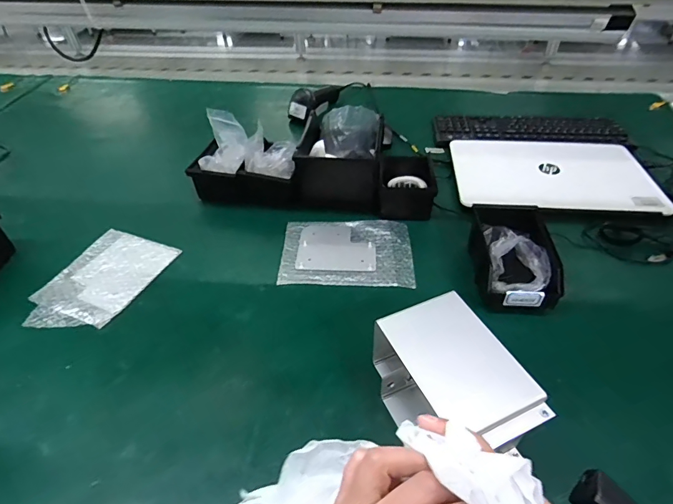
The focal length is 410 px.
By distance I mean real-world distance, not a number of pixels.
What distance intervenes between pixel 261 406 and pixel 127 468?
0.160 metres

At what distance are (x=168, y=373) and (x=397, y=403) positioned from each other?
0.303 m

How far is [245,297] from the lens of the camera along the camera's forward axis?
64.9 centimetres

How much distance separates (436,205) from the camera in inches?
31.57

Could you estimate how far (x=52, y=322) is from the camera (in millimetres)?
612

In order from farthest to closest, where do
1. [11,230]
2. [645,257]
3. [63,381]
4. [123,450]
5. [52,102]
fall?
[52,102] → [11,230] → [645,257] → [63,381] → [123,450]

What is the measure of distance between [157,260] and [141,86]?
27.60 inches

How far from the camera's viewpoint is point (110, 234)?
75.1cm

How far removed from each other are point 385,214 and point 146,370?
45.8cm

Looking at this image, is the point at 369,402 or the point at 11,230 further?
the point at 11,230

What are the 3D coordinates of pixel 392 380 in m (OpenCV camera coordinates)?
(0.069, 0.160, 0.509)

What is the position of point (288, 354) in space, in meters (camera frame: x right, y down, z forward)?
(-0.066, 0.143, 0.572)

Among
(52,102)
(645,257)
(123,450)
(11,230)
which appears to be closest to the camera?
(123,450)

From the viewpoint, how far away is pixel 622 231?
28.56 inches

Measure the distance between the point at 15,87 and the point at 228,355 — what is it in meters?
1.223

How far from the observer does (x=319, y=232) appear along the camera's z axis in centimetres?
74.4

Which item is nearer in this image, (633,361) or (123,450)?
(123,450)

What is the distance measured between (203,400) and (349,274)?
0.942 feet

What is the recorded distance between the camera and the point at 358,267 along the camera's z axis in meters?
0.685

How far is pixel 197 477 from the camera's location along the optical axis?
17.94 inches

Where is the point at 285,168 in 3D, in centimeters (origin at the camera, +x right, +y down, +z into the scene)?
(-9.6, -15.8, 77.9)

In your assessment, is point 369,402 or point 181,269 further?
point 181,269

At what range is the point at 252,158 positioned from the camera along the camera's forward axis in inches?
30.67
